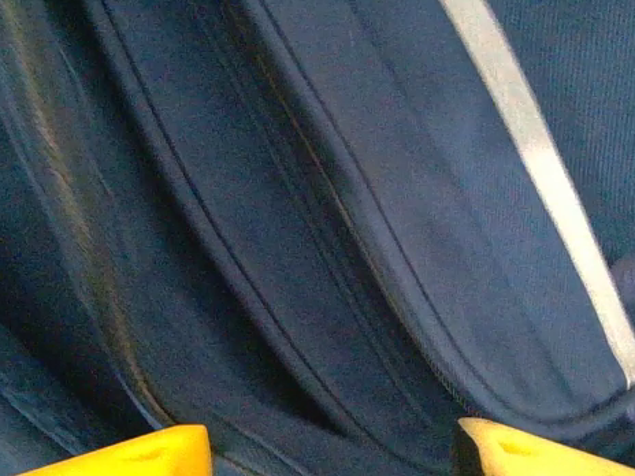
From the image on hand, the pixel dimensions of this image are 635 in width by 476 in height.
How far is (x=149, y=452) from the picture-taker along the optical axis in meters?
0.080

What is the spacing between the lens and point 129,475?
0.238ft

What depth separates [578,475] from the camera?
0.069 metres

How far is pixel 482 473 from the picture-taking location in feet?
0.239

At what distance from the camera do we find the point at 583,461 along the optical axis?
0.072m

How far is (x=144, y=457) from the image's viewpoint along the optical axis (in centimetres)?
7.8

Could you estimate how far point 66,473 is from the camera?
0.073 m
